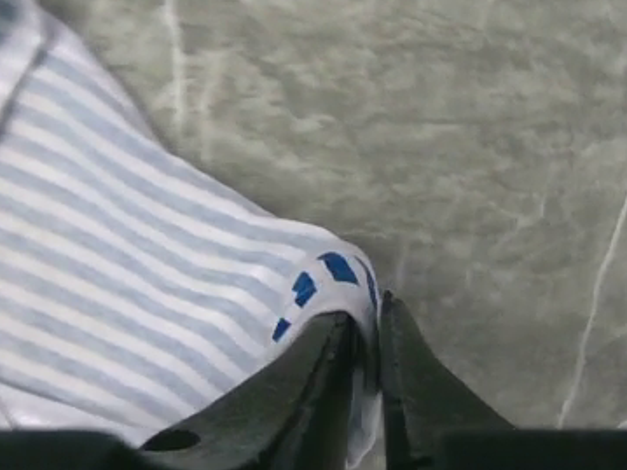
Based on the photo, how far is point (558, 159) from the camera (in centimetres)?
24.7

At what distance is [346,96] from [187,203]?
0.066m

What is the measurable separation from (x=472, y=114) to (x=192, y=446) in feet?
0.633

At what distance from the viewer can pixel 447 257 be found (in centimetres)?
24.1

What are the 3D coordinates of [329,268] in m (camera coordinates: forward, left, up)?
(0.201, -0.005, -0.010)

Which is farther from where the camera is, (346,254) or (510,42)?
(510,42)

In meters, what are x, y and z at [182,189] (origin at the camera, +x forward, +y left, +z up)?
(0.224, 0.041, 0.014)

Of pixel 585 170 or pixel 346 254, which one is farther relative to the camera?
pixel 585 170

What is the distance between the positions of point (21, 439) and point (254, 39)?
8.40 inches

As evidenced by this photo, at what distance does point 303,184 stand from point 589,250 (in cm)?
10.9

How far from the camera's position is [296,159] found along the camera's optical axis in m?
0.237

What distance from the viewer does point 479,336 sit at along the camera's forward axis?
24.2cm

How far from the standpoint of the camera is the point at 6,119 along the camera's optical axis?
221mm

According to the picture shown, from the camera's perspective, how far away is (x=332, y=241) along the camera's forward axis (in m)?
0.215

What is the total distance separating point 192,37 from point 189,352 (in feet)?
0.340

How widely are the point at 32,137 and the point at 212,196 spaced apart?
0.188 ft

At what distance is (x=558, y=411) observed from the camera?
0.244 m

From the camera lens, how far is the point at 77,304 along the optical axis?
0.731 feet

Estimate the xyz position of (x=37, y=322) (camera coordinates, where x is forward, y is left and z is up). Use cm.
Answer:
(22.2, 8.5, -2.7)

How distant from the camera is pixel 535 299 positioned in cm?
24.4
